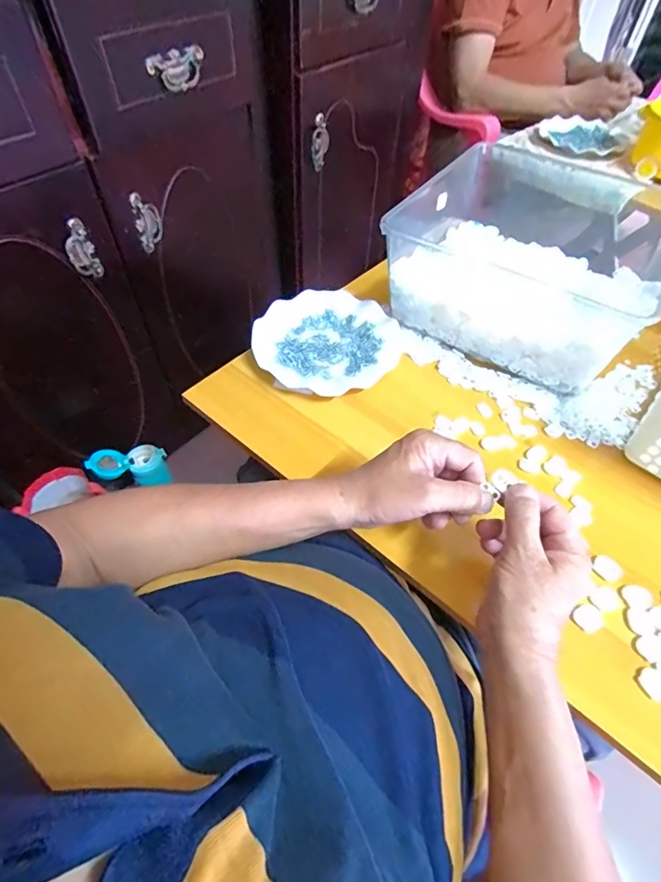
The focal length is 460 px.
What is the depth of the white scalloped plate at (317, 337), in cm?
59.3
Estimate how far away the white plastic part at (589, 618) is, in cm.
39.9
